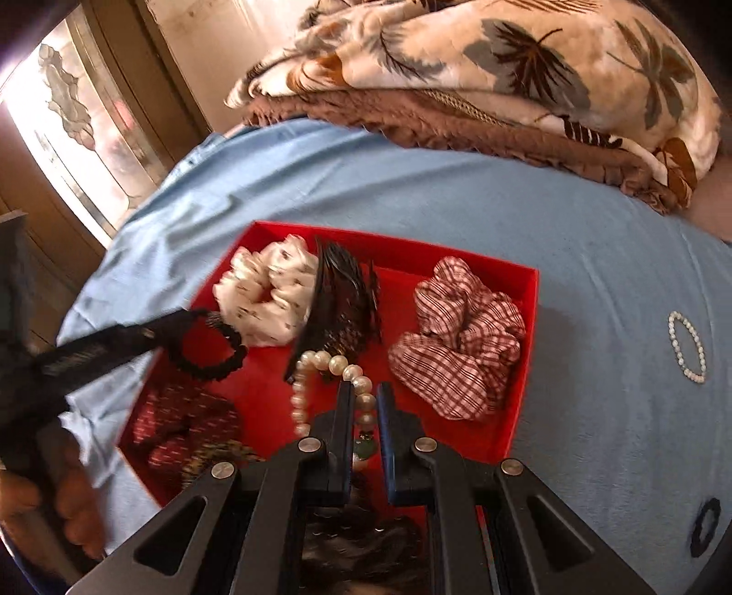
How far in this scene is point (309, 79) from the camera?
29.3 centimetres

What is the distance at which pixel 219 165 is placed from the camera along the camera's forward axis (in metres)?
0.410

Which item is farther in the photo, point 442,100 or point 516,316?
point 442,100

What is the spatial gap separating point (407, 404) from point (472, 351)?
0.049 meters

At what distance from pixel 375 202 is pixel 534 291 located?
7.04 inches

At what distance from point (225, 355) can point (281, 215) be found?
0.531ft

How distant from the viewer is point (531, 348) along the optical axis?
125 millimetres

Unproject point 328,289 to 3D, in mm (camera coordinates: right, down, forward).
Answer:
(-19, -16, 165)

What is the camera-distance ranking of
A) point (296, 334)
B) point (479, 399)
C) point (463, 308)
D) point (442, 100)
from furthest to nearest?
point (442, 100) > point (296, 334) > point (463, 308) > point (479, 399)

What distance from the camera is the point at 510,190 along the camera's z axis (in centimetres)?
24.2

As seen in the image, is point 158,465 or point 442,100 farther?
point 442,100

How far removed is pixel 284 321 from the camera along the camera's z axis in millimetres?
183

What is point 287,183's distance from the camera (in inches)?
12.86

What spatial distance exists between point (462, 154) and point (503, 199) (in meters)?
0.108

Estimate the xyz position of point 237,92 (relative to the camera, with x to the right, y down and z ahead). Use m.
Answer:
(-0.297, -0.537, 0.465)

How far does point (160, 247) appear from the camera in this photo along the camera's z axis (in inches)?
11.53

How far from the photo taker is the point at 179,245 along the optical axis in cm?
29.1
